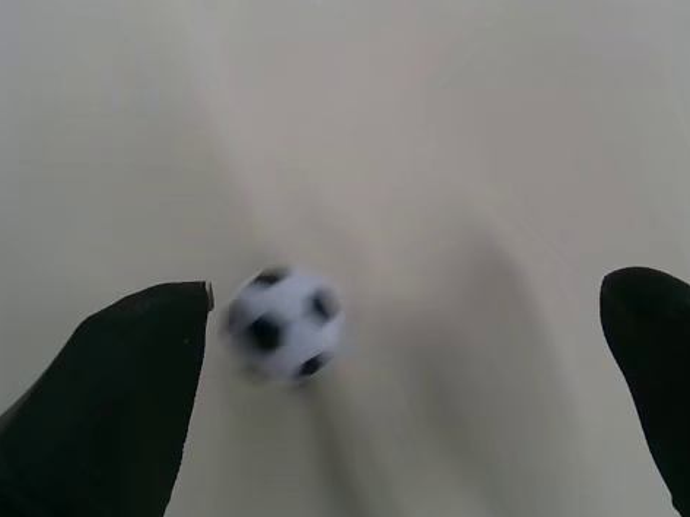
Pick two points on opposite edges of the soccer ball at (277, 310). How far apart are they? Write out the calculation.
Actual span ≈ 2.2 cm
Opposite edges: (256, 276), (317, 372)
Span in pixels = √((317 - 256)² + (372 - 276)²) = 114 px
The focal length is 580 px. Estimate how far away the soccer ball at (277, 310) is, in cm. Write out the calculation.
Distance from the camera = focal length × actual span / span in pixels = 580 × 2.2 / 114 = 11.2 cm
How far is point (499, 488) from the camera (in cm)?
10.7
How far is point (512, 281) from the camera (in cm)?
12.7
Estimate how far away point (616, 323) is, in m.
0.094
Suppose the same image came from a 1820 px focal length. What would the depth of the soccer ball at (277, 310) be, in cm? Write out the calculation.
Distance from the camera = focal length × actual span / span in pixels = 1820 × 2.2 / 114 = 35.1 cm
